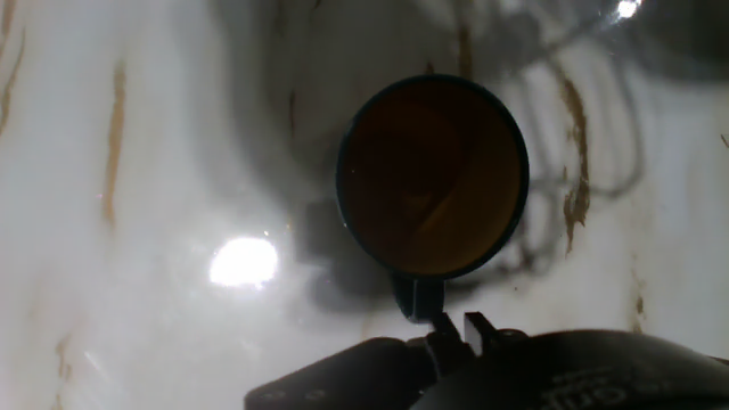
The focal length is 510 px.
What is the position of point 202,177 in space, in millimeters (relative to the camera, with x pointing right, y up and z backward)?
(-95, 17, -289)

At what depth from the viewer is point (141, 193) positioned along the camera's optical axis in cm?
28.4

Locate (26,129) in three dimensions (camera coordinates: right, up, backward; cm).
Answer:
(-18.2, 4.1, -27.3)

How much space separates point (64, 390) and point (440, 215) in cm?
23.1

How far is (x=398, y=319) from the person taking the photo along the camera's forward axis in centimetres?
31.4

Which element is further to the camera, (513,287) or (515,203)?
(513,287)

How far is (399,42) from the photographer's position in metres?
0.305

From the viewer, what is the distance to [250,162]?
0.294m

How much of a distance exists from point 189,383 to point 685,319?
321 millimetres

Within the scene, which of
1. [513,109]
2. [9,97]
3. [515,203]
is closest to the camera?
[515,203]

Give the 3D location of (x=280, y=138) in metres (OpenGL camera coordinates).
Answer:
(-0.052, 0.040, -0.296)

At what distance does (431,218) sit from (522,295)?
0.263ft

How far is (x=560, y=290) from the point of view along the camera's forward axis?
0.332 m

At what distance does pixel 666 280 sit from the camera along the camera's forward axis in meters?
0.346

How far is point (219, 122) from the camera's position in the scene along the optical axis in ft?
0.950

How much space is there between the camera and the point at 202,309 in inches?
11.53

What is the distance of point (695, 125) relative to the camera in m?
0.343

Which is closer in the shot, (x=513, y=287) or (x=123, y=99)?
(x=123, y=99)

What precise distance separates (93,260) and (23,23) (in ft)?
0.426

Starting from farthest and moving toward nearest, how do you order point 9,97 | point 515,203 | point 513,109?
1. point 513,109
2. point 9,97
3. point 515,203

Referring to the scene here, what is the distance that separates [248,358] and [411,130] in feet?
0.533

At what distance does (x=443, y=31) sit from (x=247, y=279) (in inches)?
7.36

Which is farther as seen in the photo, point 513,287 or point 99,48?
point 513,287
